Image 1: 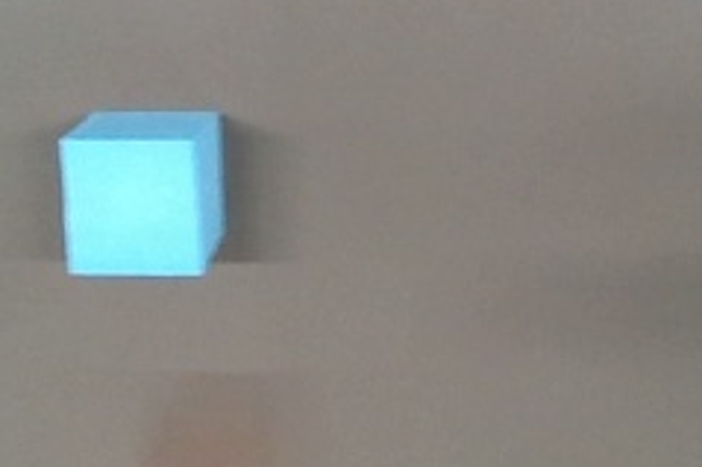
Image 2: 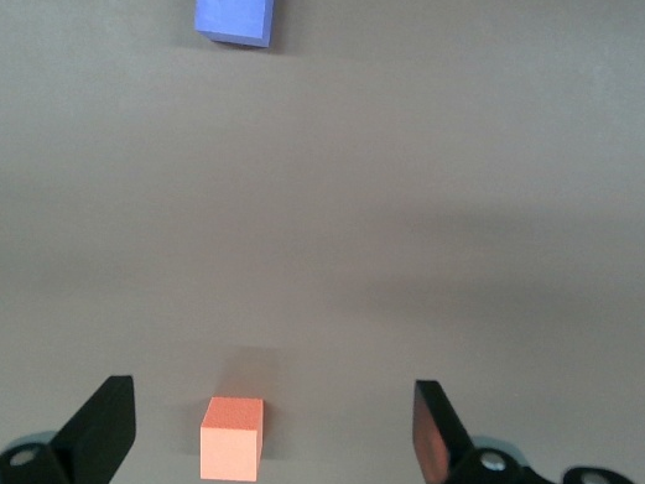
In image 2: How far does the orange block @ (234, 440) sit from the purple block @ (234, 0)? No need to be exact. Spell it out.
Seventeen inches
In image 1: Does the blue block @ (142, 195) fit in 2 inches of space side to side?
No
